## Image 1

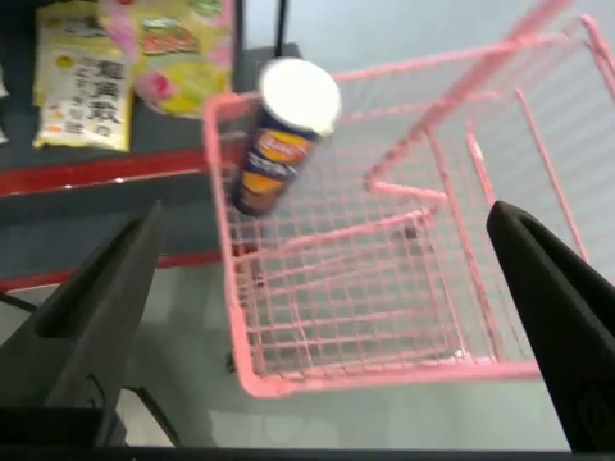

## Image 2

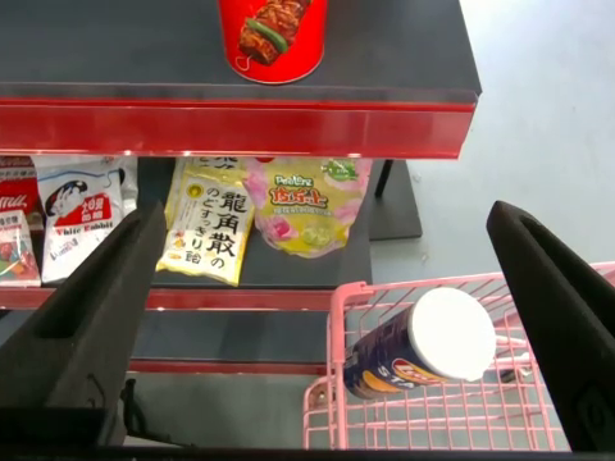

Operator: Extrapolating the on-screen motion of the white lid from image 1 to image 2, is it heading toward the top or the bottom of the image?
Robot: the bottom
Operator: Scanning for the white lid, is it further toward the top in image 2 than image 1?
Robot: no
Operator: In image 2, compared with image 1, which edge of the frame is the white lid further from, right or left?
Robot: left
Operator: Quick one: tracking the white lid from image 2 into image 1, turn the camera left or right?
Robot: left
